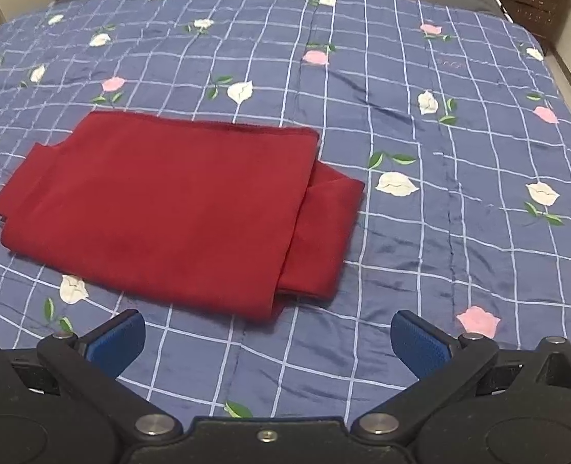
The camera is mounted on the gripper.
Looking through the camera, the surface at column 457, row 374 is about 0.072 m away.
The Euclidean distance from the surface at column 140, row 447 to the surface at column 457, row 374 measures 0.064 m.
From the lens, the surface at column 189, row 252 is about 0.425 m away.
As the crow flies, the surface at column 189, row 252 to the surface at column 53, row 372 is 0.360 m.
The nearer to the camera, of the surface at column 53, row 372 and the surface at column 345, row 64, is the surface at column 53, row 372.
